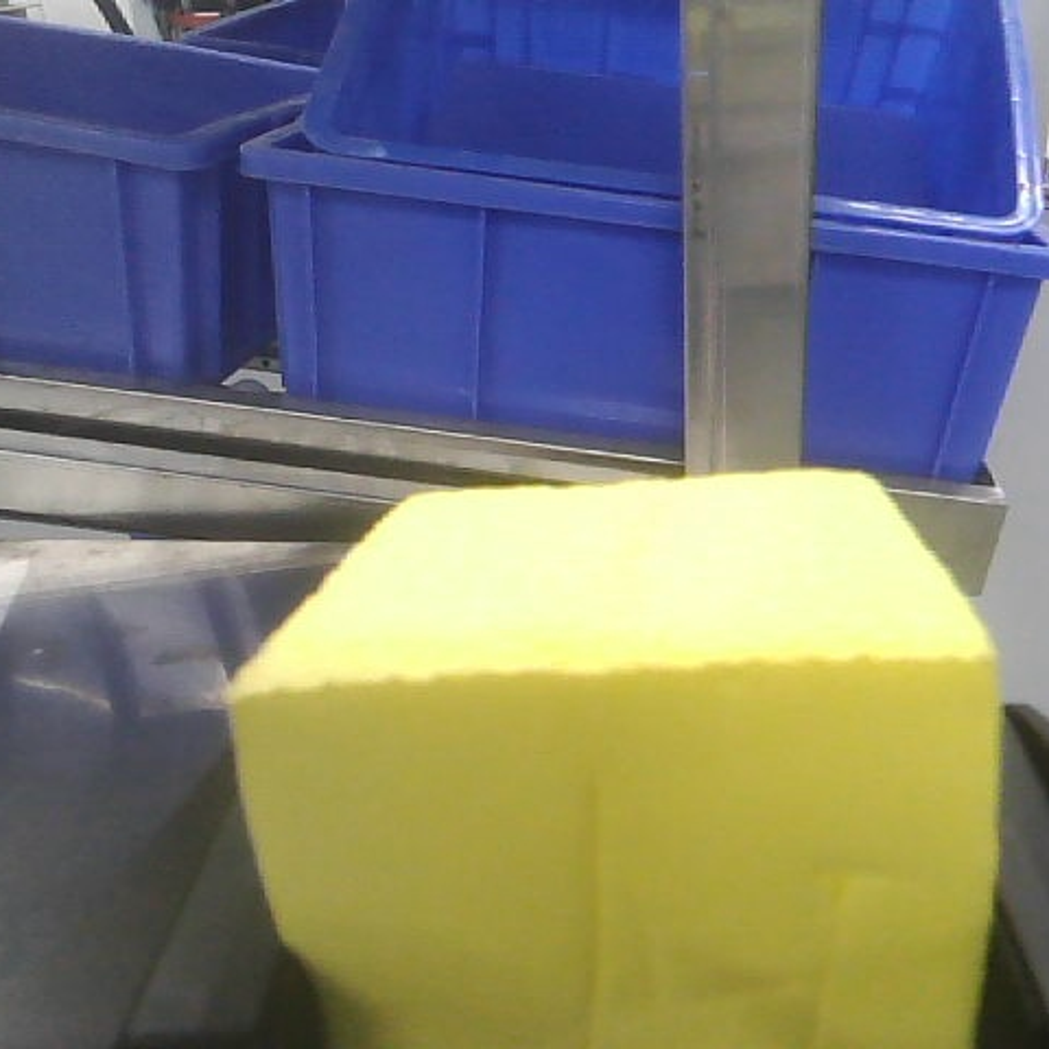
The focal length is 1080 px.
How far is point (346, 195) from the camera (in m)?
0.596
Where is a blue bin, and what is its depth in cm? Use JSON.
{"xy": [101, 219], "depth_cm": 62.0}
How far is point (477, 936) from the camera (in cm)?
8.2
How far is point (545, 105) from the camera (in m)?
0.779
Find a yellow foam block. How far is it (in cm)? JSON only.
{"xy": [621, 765], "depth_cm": 7.5}
